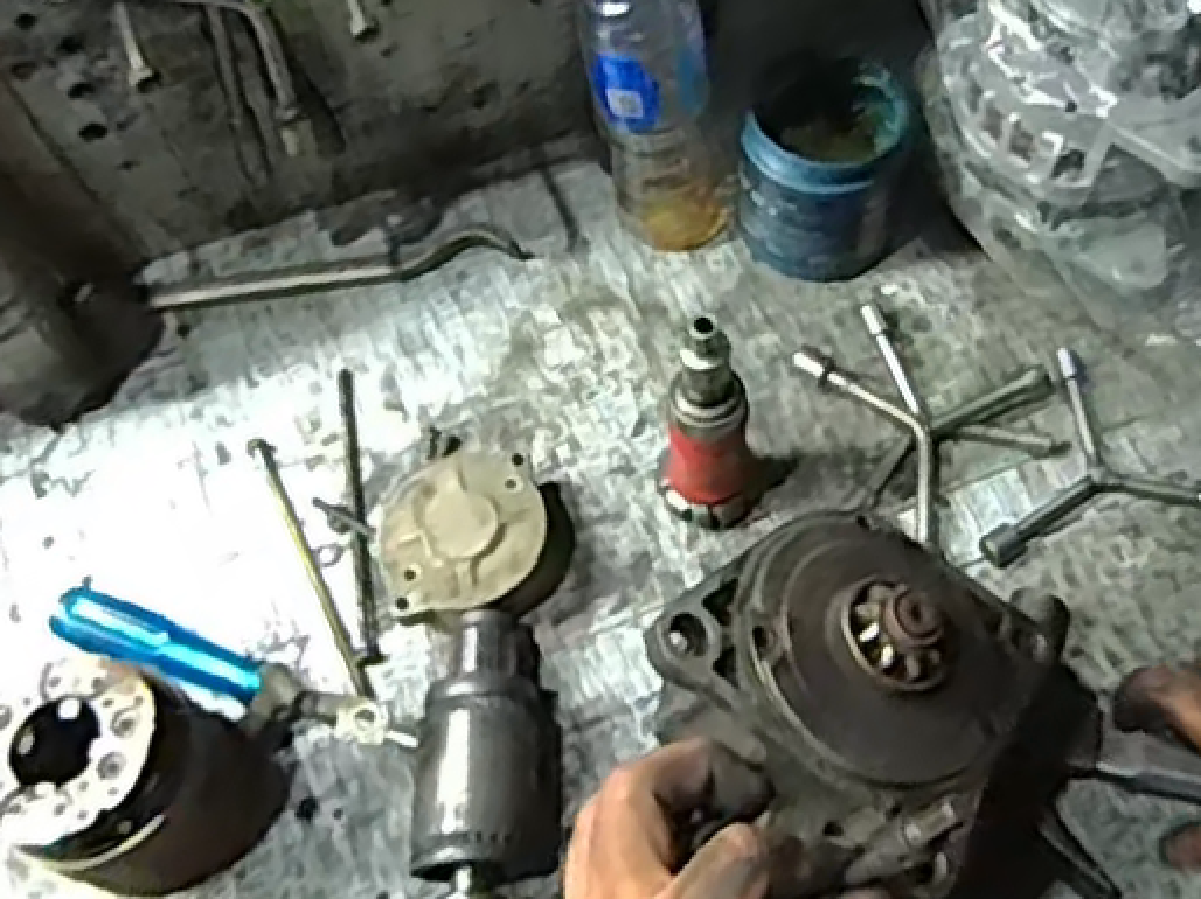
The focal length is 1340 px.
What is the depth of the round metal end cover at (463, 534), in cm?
64.3
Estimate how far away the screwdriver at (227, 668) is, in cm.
62.2
